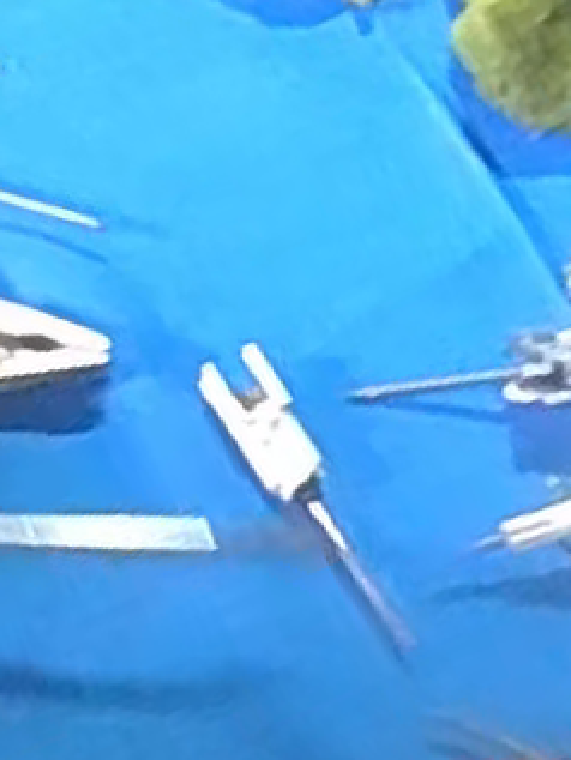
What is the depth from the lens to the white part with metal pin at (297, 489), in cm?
44.1
